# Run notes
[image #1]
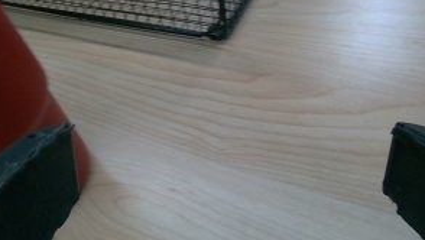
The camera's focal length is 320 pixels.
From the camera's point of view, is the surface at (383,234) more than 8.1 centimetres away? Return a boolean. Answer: True
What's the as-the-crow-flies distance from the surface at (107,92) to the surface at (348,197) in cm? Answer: They're about 18.8 centimetres apart.
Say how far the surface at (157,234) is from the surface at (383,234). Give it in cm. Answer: I get 11.9 centimetres.
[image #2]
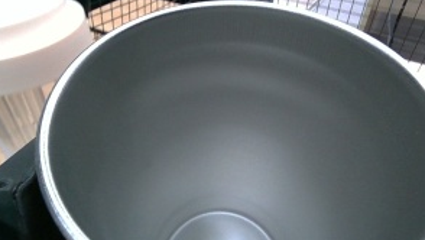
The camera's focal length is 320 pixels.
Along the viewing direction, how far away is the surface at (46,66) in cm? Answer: Roughly 15.1 centimetres from the viewpoint.
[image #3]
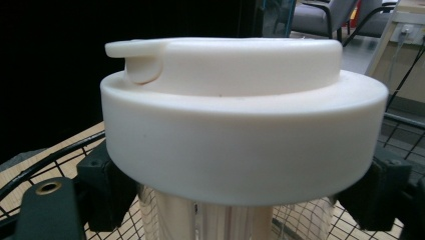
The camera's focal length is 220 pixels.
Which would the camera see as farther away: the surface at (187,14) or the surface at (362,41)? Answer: The surface at (362,41) is further away.
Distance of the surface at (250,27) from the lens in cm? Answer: Estimated at 116.6 centimetres.
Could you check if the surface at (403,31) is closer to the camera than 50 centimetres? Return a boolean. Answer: False
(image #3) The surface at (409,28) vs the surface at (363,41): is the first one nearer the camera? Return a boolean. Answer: True
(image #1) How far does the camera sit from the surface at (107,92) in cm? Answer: About 25.1 centimetres from the camera.
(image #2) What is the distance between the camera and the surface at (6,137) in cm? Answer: It's 17.4 centimetres away.
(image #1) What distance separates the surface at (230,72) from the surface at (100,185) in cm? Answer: Best guess: 12.6 centimetres.
